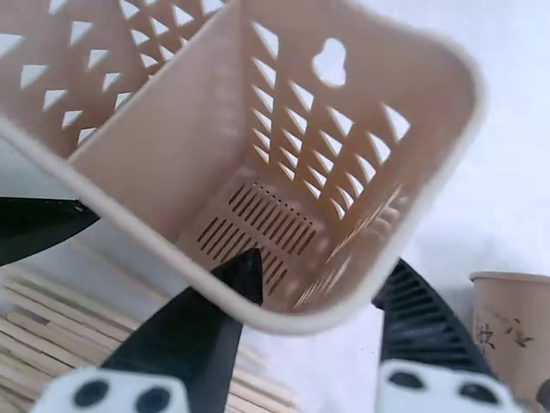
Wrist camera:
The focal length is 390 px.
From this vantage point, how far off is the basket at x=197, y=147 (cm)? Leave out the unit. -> 19.8
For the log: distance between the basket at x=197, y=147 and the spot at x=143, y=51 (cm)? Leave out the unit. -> 5.1
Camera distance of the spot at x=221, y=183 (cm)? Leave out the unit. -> 24.5
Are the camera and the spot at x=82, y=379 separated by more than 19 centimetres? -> No.
